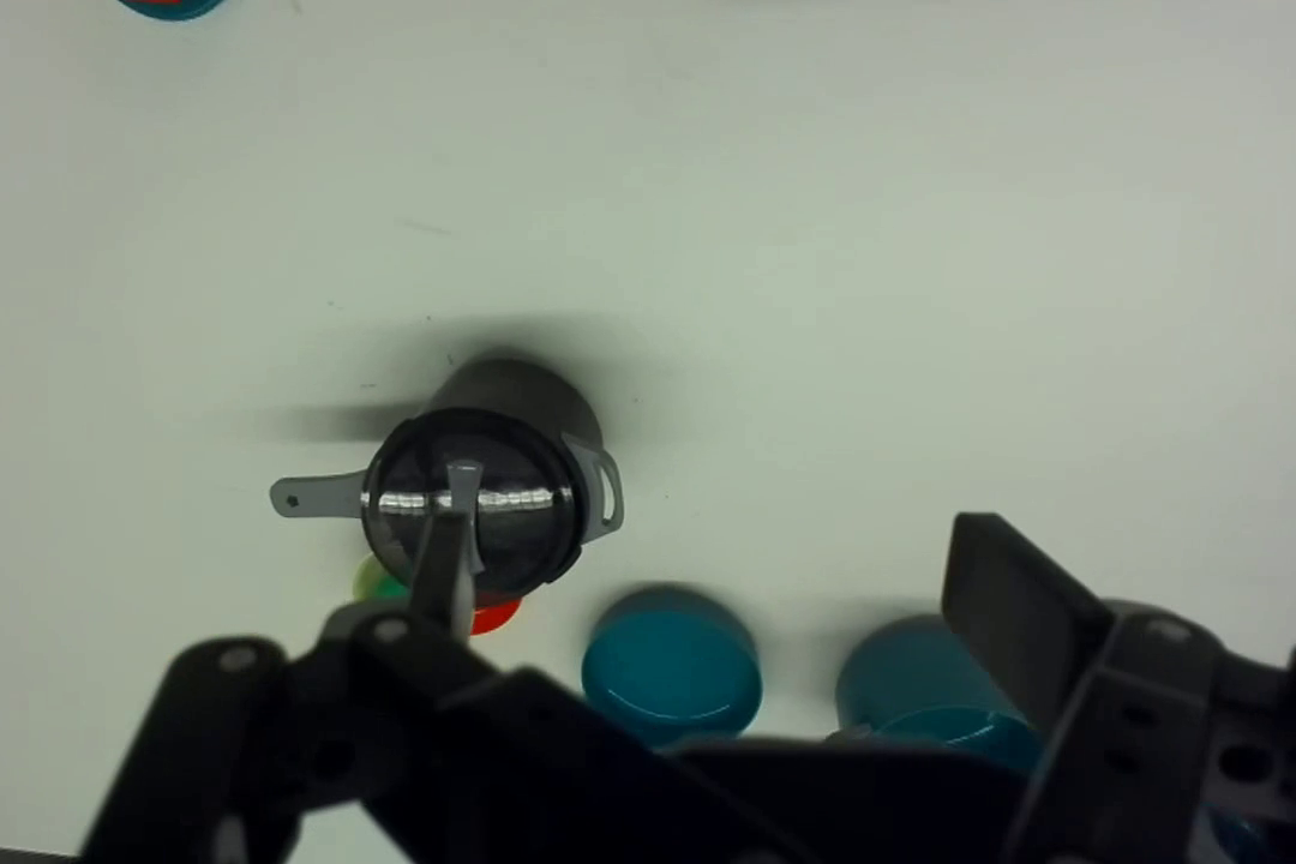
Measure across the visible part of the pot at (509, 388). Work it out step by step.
Physical size: about 11.3 cm
Opposite edges: (409, 419), (519, 597)
Apparent size = sqrt((519 - 409)^2 + (597 - 419)^2) = 209 px
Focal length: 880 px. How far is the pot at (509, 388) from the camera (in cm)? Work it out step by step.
Depth = focal length * physical size / apparent size = 880 * 11.3 / 209 = 47.6 cm
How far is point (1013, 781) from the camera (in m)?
0.09
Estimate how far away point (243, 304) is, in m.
0.53
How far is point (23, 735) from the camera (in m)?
0.73
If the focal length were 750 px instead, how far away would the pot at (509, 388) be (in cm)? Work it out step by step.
Depth = focal length * physical size / apparent size = 750 * 11.3 / 209 = 40.6 cm
